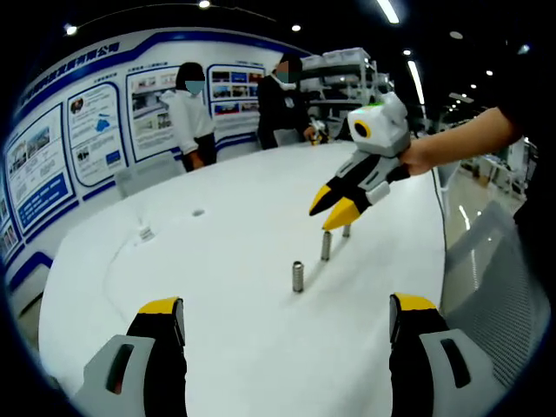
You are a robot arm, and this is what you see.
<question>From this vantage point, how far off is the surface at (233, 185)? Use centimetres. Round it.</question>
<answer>Approx. 69 cm</answer>
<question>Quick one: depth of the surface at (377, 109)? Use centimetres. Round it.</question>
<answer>Approx. 18 cm</answer>
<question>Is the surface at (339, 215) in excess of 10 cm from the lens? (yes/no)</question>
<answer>Yes</answer>
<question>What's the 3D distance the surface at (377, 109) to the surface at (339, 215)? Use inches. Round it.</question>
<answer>Approx. 6 in</answer>
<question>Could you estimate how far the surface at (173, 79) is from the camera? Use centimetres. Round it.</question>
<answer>Approx. 140 cm</answer>
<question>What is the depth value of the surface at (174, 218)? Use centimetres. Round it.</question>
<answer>Approx. 48 cm</answer>
